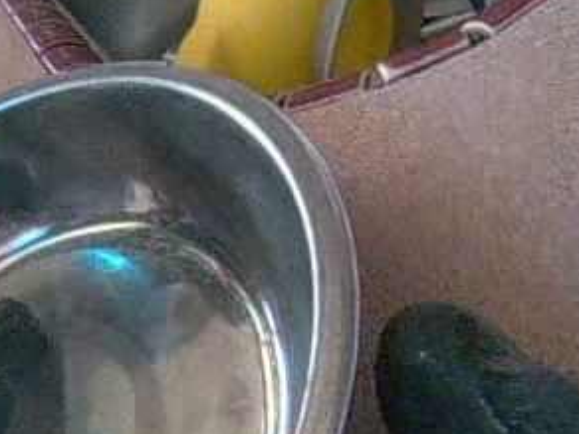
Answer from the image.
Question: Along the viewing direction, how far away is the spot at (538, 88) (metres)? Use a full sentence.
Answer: The spot at (538, 88) sits 0.151 m from the camera.

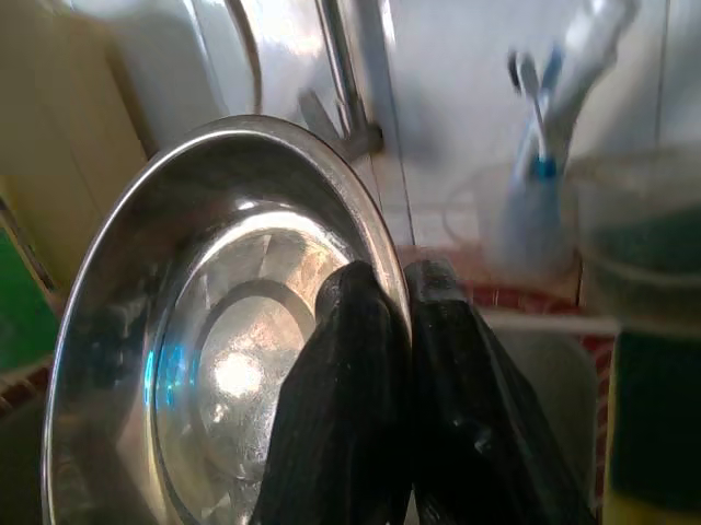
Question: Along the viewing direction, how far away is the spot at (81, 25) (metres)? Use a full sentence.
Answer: The spot at (81, 25) sits 0.458 m from the camera.

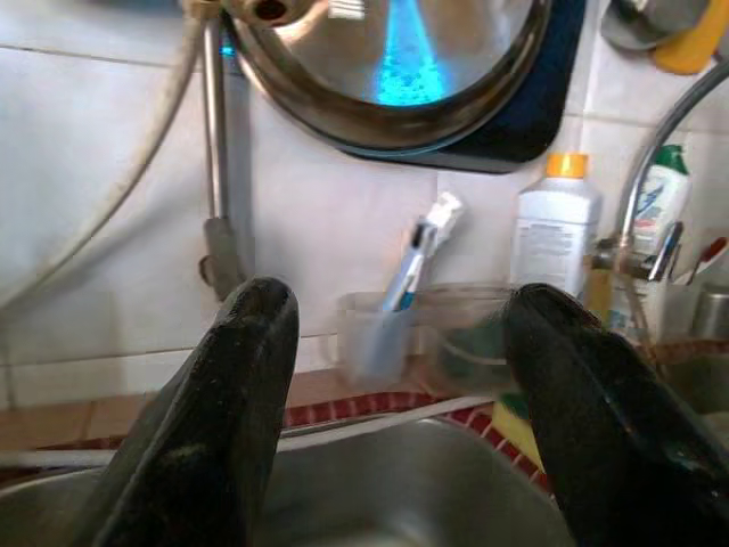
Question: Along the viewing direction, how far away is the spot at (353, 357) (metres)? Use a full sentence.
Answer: The spot at (353, 357) sits 0.418 m from the camera.

